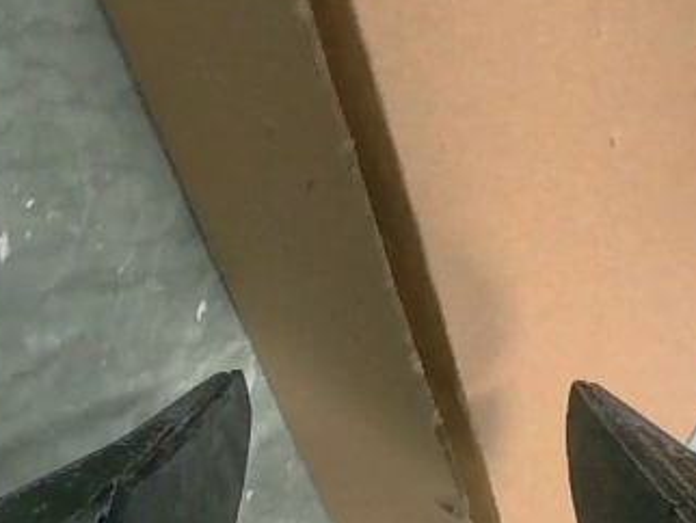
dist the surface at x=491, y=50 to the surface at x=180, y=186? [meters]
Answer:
0.071
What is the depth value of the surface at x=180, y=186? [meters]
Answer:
0.180
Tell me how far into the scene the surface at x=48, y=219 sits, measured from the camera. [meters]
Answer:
0.160
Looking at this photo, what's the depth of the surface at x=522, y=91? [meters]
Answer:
0.155
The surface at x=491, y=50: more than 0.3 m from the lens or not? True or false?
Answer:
false
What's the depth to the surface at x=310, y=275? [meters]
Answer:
0.162
